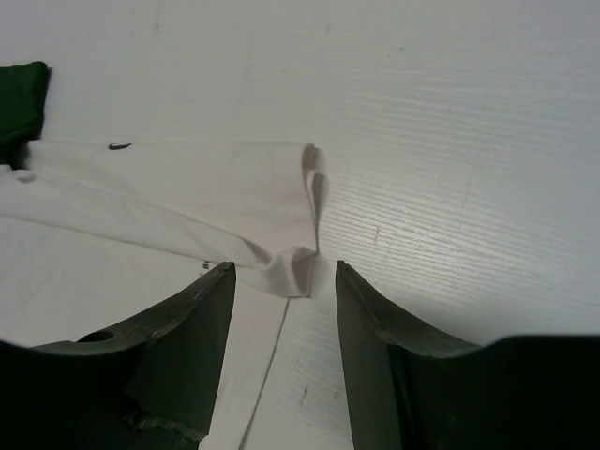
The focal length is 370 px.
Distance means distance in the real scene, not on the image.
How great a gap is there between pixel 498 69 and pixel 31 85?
1.598ft

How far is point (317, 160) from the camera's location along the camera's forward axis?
0.865 feet

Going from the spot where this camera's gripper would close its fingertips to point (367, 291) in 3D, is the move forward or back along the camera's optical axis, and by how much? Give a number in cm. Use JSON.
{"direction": "back", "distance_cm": 3.9}

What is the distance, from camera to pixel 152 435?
0.237ft

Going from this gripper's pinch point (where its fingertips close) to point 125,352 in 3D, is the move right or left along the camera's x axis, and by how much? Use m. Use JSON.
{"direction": "left", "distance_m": 0.022}

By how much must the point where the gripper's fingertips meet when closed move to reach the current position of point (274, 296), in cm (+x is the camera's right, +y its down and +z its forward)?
(-1.2, 3.0, 11.0)

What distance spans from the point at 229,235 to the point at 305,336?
0.090 metres

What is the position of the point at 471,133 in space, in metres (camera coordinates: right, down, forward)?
(0.104, -0.059, 0.222)

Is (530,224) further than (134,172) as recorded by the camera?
No

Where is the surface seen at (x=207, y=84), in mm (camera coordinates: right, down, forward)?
(-82, -129, 322)

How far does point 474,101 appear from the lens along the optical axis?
0.736ft

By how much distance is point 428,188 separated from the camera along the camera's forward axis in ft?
0.747

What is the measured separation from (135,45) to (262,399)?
362 millimetres

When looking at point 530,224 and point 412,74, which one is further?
point 412,74

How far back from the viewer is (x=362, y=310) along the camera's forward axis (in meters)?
0.094

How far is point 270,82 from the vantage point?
0.963 ft

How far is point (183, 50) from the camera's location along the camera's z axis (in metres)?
0.344

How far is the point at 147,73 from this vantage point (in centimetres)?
36.0

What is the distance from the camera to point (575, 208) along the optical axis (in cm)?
19.4

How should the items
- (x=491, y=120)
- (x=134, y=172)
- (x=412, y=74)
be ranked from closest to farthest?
(x=491, y=120), (x=412, y=74), (x=134, y=172)

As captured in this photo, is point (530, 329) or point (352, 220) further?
point (352, 220)

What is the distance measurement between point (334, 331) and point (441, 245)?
0.284 feet

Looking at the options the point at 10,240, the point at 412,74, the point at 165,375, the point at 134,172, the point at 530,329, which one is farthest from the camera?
the point at 10,240

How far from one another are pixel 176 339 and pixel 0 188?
480mm

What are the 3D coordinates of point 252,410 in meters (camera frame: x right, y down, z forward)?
(-0.033, 0.125, 0.254)

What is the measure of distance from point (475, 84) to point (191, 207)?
223 millimetres

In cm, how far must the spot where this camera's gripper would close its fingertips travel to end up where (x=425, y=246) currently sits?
11.0
